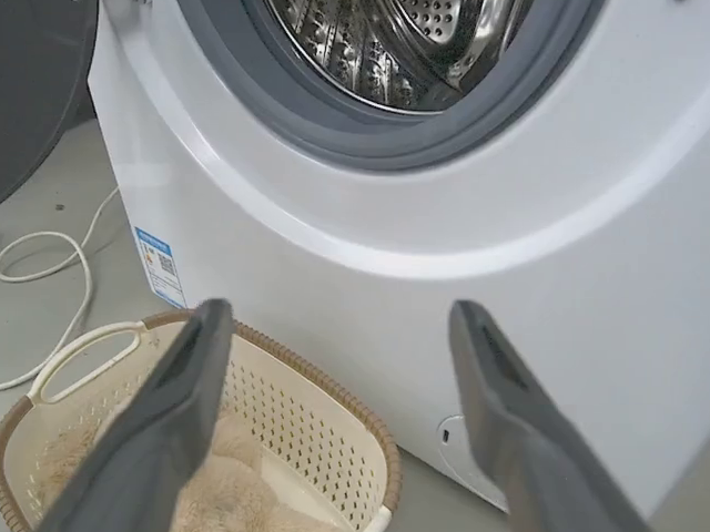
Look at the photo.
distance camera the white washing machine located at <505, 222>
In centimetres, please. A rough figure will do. 36 centimetres
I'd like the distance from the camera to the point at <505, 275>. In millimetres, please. 355 millimetres
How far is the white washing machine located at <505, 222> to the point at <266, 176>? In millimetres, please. 220 millimetres
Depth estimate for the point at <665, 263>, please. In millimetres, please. 291 millimetres
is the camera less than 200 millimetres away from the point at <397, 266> no
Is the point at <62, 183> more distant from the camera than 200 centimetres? no
